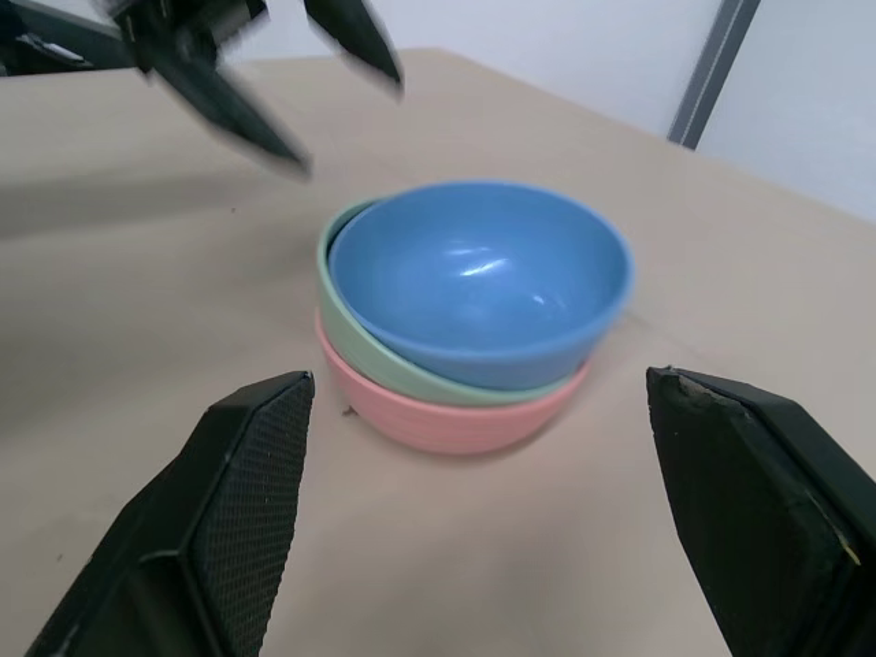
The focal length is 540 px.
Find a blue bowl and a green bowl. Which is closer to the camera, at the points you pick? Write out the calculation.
Blue bowl: at (494, 284), depth ≈ 30.6 cm
Green bowl: at (366, 355), depth ≈ 21.8 cm
Depths: 21.8 < 30.6
Answer: green bowl
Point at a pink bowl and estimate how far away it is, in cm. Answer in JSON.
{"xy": [430, 427], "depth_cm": 22.3}
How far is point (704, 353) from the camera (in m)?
0.342
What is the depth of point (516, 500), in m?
0.246
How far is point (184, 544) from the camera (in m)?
0.056
